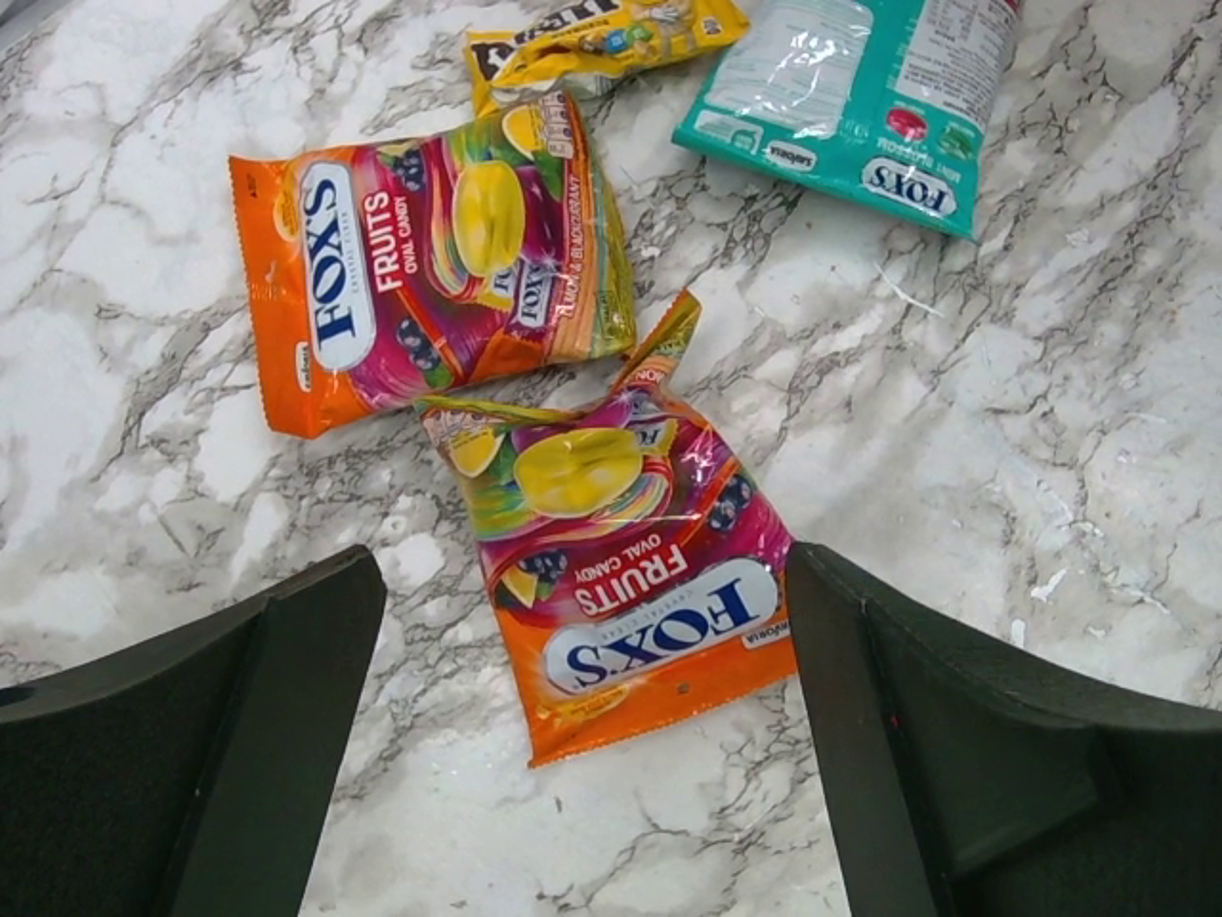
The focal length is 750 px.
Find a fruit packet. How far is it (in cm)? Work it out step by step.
Location: (634, 549)
Opposite edges: (484, 569), (755, 484)
Size in pixels = √((755 - 484)² + (569 - 484)²) = 284 px
Actual size ≈ 11.1 cm
Depth = focal length · actual size / size in pixels = 750 · 11.1 / 284 = 29.3 cm
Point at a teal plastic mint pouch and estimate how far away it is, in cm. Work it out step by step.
Location: (860, 100)
Opposite edges: (723, 61), (988, 118)
Size in pixels = √((988 - 723)² + (118 - 61)²) = 271 px
Actual size ≈ 11.8 cm
Depth = focal length · actual size / size in pixels = 750 · 11.8 / 271 = 32.7 cm
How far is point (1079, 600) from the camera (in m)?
0.307
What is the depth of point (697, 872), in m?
0.297
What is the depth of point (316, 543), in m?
0.326
